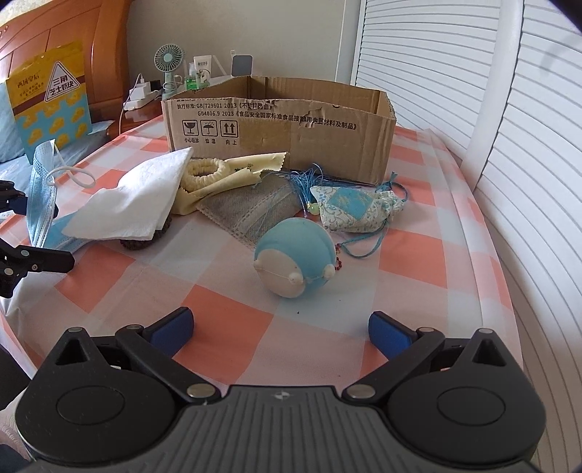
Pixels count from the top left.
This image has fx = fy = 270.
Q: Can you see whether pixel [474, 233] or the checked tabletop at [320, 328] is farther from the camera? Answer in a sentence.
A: Between pixel [474, 233] and the checked tabletop at [320, 328], the more distant from the lens is pixel [474, 233].
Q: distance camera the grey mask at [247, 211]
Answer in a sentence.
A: The distance from the camera to the grey mask at [247, 211] is 21.0 centimeters.
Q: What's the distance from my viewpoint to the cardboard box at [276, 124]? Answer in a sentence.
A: The cardboard box at [276, 124] appears at a camera distance of 24.5 centimeters.
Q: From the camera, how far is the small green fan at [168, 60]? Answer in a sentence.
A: In camera coordinates, the small green fan at [168, 60] has a depth of 66.8 centimeters.
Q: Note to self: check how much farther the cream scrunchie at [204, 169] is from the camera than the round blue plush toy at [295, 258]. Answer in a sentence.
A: The cream scrunchie at [204, 169] is more remote from the camera than the round blue plush toy at [295, 258] by 9.7 centimeters.
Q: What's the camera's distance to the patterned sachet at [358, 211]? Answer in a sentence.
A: Seen from the camera, the patterned sachet at [358, 211] lies at a depth of 20.3 centimeters.
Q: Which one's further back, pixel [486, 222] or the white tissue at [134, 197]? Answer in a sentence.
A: Of the pair pixel [486, 222] and the white tissue at [134, 197], the one farther out is pixel [486, 222].
